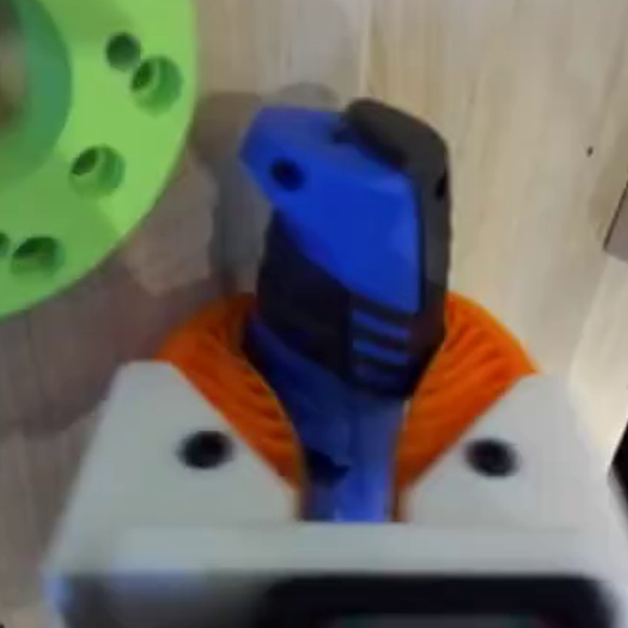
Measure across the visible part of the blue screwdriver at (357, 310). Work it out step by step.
Real size ≈ 4.9 cm
Opposite edges: (250, 313), (442, 309)
Apparent size = √((442 - 250)² + (313 - 309)²) = 192 px
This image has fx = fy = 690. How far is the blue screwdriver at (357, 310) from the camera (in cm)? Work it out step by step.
Depth = focal length · real size / apparent size = 690 · 4.9 / 192 = 17.6 cm
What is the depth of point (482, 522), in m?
0.122
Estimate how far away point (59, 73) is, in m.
0.113
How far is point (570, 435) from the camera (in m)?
0.135
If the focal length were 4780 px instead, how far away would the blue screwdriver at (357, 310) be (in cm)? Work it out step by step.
Depth = focal length · real size / apparent size = 4780 · 4.9 / 192 = 122.0 cm
